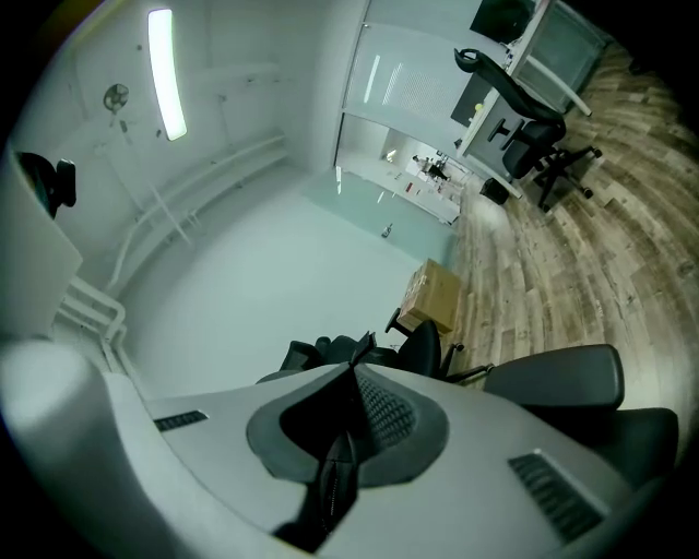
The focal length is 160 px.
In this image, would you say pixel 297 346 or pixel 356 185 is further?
pixel 356 185

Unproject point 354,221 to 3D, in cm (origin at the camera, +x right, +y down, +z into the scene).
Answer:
(3.6, -92.7, 240.7)

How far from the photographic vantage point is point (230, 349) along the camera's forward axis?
133.9 cm

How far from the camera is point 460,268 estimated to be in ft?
6.642

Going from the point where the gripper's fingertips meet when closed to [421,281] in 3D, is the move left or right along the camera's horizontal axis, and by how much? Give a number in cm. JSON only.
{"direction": "right", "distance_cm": 76.4}

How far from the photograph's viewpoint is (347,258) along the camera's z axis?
2130 mm

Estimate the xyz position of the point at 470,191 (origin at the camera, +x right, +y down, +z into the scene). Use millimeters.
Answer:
(2591, -1995, 2903)

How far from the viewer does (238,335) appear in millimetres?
1422

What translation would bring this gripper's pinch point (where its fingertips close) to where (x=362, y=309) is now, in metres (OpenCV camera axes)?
(0.119, 0.253, 1.728)

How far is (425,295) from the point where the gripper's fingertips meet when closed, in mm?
1696

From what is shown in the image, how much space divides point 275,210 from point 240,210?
584 millimetres

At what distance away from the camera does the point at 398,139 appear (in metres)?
2.824

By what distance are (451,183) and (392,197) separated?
2.218 meters

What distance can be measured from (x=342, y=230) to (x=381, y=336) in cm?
155.1

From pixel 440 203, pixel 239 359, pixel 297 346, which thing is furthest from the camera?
pixel 440 203

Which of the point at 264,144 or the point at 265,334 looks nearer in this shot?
the point at 265,334

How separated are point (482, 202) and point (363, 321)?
2686 mm

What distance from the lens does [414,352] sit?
1057 mm

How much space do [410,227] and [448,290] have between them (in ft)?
4.098

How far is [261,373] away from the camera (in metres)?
1.315

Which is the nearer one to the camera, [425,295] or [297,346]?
[297,346]

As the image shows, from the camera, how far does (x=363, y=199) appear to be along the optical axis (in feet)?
8.433

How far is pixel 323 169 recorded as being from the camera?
9.347ft

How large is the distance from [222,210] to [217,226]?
39.7 cm

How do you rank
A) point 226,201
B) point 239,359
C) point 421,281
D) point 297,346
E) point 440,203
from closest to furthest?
point 297,346 < point 239,359 < point 421,281 < point 226,201 < point 440,203

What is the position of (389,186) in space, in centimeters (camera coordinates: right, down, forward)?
(78.9, -204.0, 316.6)

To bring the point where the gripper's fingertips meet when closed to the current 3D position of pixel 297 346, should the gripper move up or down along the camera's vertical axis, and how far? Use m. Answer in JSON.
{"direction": "down", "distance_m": 0.198}
